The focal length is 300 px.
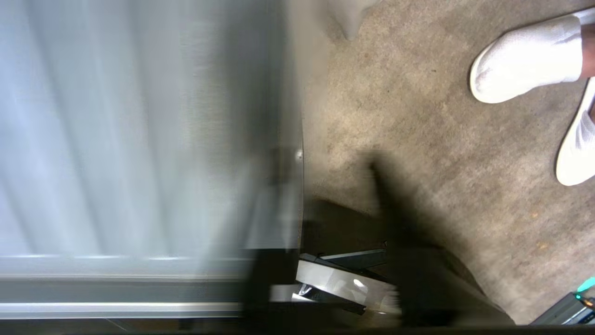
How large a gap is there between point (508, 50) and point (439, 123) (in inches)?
6.20

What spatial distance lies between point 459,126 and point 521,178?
8.05 inches

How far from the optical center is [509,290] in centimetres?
79.5

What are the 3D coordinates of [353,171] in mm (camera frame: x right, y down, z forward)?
(114, 8, 616)

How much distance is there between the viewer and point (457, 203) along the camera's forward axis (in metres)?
0.661

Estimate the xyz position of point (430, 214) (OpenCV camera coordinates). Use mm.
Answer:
(298, 105, 673)

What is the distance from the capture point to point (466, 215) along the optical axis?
67.8 cm

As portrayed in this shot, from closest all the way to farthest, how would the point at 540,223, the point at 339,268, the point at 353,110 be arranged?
the point at 339,268 → the point at 353,110 → the point at 540,223

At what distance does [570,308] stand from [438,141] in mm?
680

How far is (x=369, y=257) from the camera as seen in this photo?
17.70 inches

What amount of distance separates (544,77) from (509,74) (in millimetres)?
55

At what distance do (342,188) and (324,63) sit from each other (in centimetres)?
25.6

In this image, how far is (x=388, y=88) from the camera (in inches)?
21.25

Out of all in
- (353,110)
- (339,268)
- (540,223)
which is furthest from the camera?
(540,223)

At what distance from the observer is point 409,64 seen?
521 mm

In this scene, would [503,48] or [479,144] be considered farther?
[479,144]

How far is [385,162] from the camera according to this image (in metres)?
0.609

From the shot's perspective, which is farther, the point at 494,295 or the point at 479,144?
the point at 494,295

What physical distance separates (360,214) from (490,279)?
44.1cm

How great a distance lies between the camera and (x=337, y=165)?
610 mm

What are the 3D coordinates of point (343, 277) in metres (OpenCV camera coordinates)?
(0.067, 0.163, 0.445)

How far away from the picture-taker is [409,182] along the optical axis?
24.92 inches
